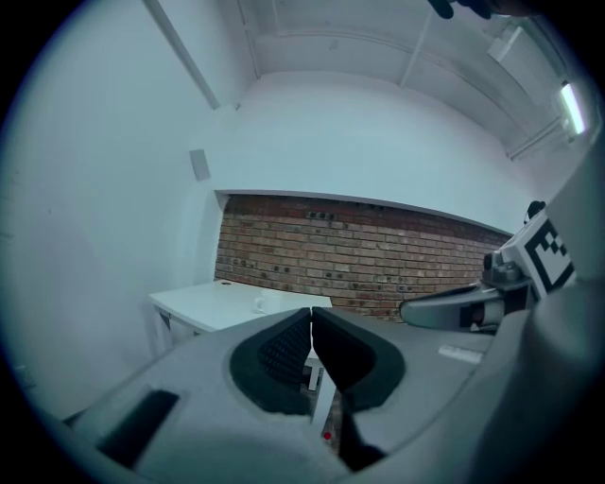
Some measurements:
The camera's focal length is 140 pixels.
distant one of point 302,244, the cup at 257,305 ... Point 302,244.
camera-to-point 208,147 distance ... 823 millimetres.
point 201,228 depth ... 849 millimetres.
distance from camera to point 242,114 ... 971 millimetres.
camera depth of point 211,161 ... 826 millimetres.
point 202,165 depth (from camera) ... 799 millimetres.
point 395,261 depth ... 910 millimetres.
